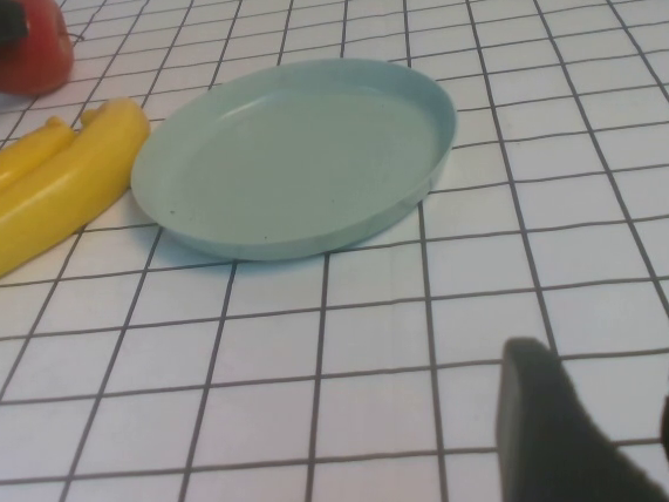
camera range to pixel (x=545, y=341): 29.8 cm.
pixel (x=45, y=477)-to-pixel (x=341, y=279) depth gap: 6.0 cm.
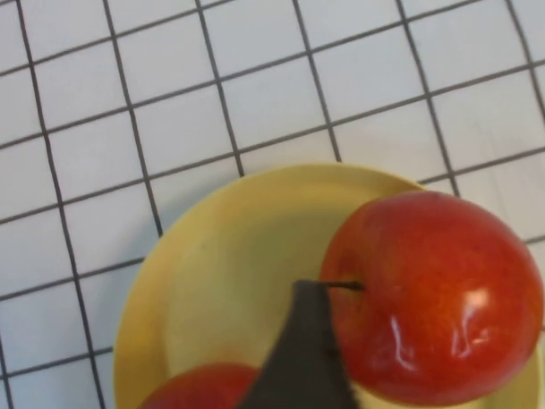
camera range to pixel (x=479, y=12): 26.2 cm.
